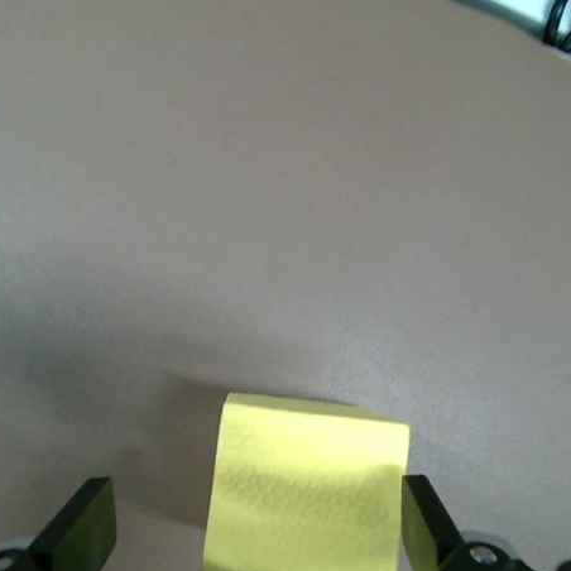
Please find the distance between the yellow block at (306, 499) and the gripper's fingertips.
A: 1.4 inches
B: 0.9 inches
B: 0.9 inches
